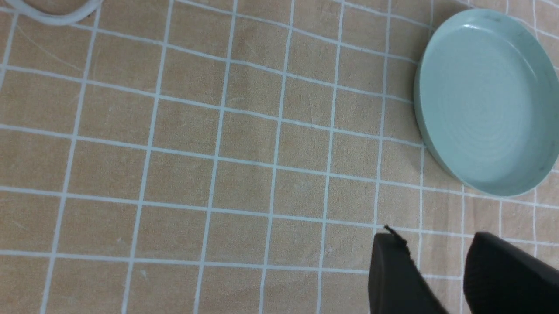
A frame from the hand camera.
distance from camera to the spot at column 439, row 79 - 39 cm
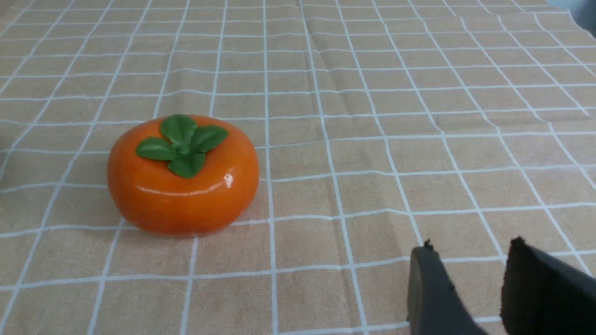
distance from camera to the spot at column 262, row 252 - 26 cm
